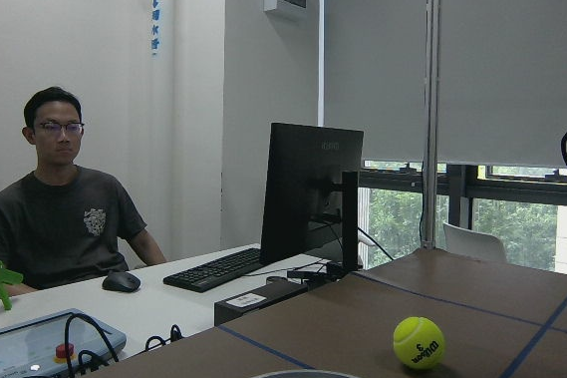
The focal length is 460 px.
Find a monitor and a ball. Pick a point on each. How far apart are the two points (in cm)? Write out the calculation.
Monitor: pixel (307, 216), depth: about 115.6 cm
Ball: pixel (418, 338), depth: about 61.6 cm
Offset across the image: about 14.4 cm
Depth offset = 115.6 - 61.6 = 54.0 cm
Straight-line distance = sqrt(offset across the image^2 + depth offset^2) = sqrt(14.4^2 + 54.0^2) = 55.9 cm
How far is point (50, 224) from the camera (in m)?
1.552
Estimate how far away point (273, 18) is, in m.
2.636
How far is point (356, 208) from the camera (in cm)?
117.0
